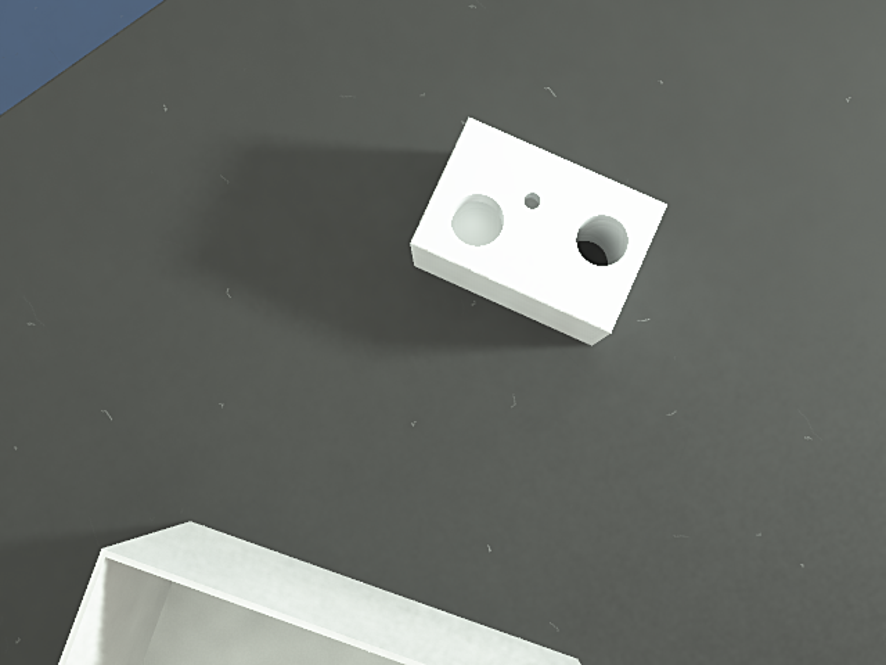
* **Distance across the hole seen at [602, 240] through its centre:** 2.1 centimeters
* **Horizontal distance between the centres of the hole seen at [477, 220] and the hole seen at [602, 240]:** 5.1 centimeters
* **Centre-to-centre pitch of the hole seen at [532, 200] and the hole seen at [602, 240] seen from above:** 3.2 centimeters
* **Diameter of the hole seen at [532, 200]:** 0.7 centimeters
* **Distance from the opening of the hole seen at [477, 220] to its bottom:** 1.4 centimeters
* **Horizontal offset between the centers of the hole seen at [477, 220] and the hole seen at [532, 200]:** 2.4 centimeters
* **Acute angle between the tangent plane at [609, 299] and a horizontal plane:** 0°
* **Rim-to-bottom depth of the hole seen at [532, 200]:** 1.0 centimeters
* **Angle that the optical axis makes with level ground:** 84°
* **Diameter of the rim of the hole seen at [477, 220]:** 2.2 centimeters
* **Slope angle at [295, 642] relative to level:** 0°
